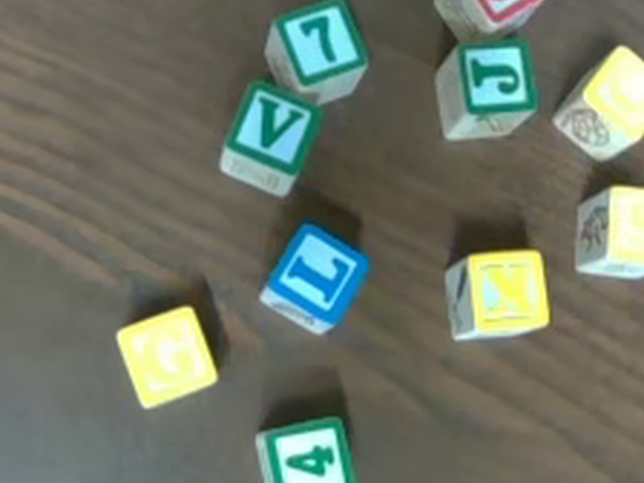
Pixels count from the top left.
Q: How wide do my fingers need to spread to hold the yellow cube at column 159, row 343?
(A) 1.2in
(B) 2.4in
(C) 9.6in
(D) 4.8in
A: (A) 1.2in
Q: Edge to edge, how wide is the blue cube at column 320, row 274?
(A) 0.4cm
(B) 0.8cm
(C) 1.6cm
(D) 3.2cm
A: (D) 3.2cm
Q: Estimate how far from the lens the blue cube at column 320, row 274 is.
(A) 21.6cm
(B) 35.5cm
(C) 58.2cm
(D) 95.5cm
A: (B) 35.5cm
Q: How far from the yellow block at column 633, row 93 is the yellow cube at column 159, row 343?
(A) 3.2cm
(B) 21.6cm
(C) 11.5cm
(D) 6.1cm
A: (B) 21.6cm
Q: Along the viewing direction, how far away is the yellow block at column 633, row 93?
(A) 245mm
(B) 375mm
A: (B) 375mm
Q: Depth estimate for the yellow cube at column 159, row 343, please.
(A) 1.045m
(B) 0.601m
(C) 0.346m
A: (C) 0.346m
